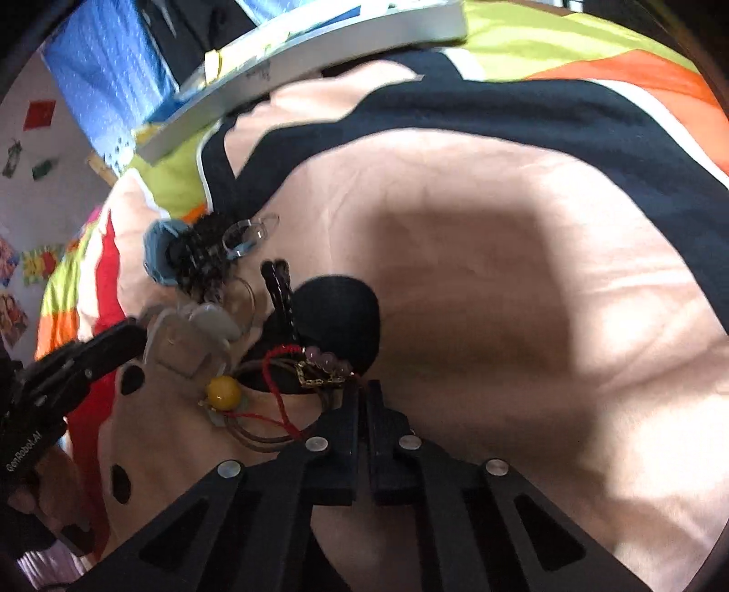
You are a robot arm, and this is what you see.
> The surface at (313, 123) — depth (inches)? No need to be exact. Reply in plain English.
Looks like 6 inches.
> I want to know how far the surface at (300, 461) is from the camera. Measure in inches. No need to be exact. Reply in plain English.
Estimated at 3 inches.
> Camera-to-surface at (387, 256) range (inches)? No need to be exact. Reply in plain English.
The camera is 5 inches from the surface at (387, 256).
